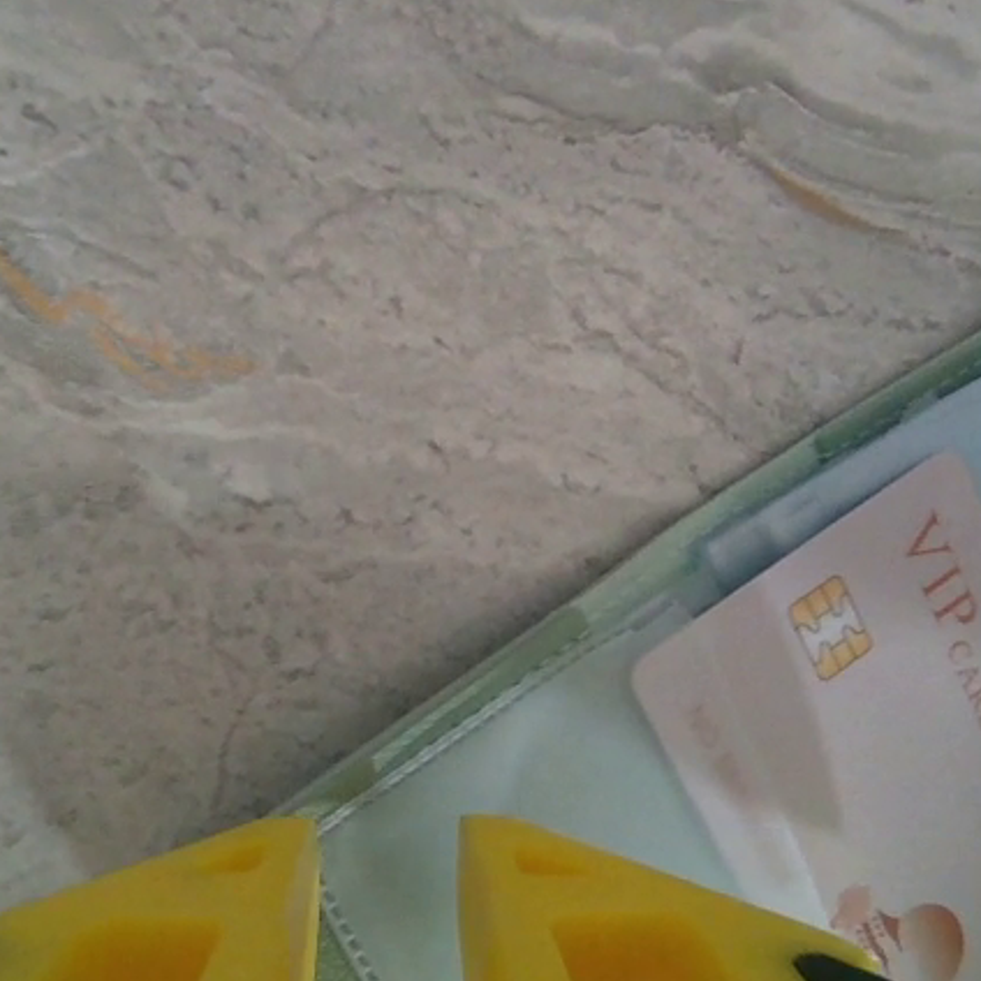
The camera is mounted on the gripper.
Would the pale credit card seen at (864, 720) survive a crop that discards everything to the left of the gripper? Yes.
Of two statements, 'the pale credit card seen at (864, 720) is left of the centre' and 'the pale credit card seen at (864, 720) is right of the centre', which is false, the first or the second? The first.
